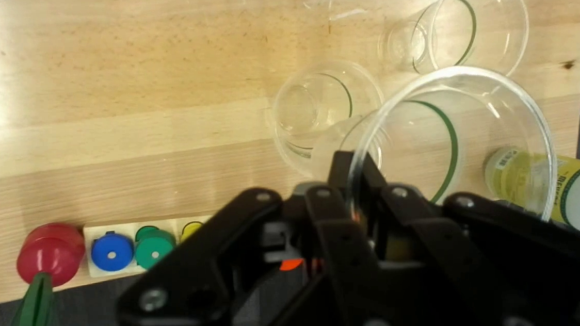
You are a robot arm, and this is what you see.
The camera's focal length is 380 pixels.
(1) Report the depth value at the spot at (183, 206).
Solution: That's 39.5 centimeters.
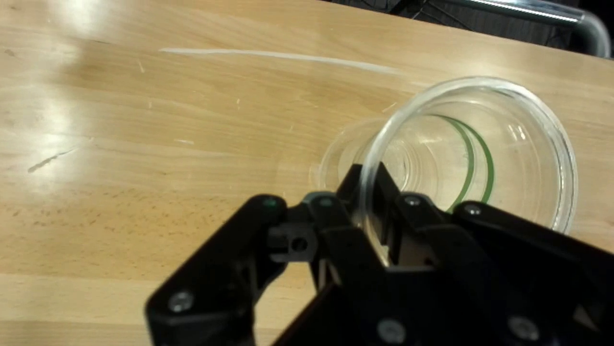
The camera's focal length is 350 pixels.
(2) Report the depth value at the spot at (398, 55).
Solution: That's 36.3 centimeters.
